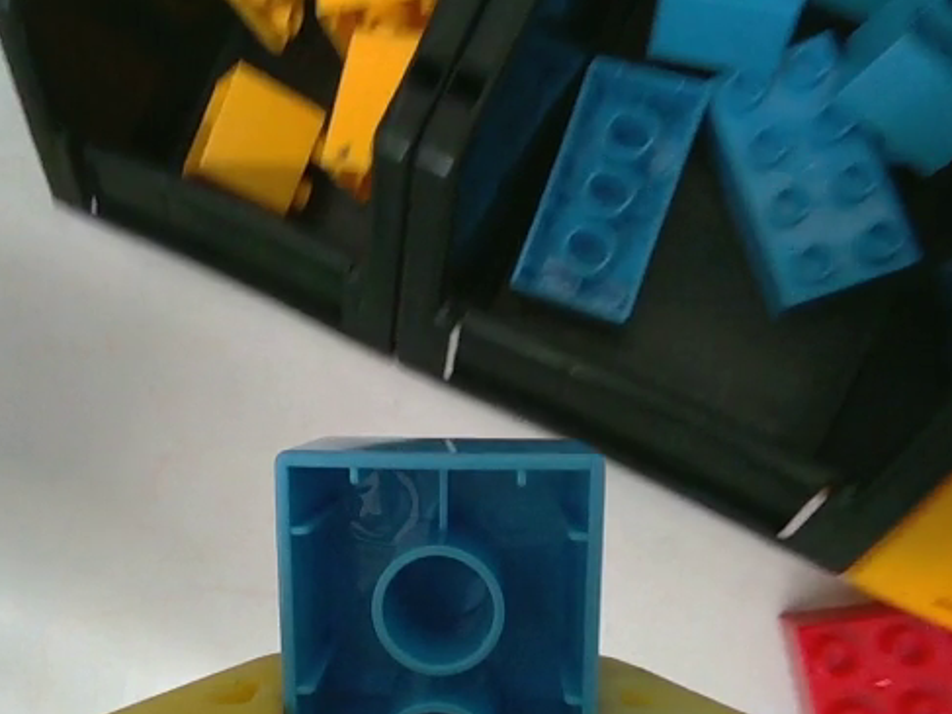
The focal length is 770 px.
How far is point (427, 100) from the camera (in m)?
0.156
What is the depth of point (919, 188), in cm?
19.6
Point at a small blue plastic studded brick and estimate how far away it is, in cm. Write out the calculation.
Position in the image: (814, 202)
Edge pixels: (769, 80), (846, 287)
Size in the image = sqrt((846 - 769)^2 + (287 - 80)^2) = 221 px
True size: about 5.6 cm
Distance = focal length * true size / size in the image = 770 * 5.6 / 221 = 19.5 cm
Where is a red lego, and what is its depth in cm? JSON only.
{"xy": [892, 681], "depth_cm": 18.2}
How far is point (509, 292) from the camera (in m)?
0.206
